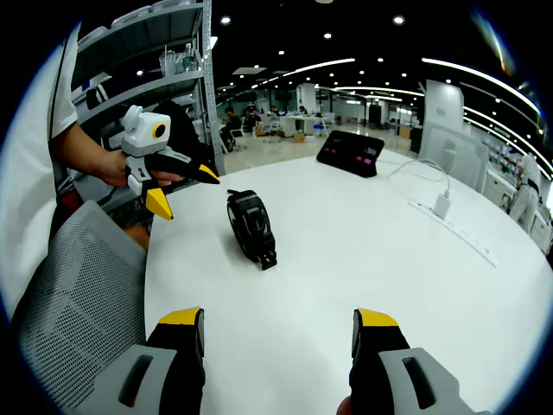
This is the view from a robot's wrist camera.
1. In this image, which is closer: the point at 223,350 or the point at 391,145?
point at 223,350
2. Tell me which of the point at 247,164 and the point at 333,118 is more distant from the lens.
point at 333,118
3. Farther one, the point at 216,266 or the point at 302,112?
point at 302,112
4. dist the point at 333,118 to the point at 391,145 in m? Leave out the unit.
2.04
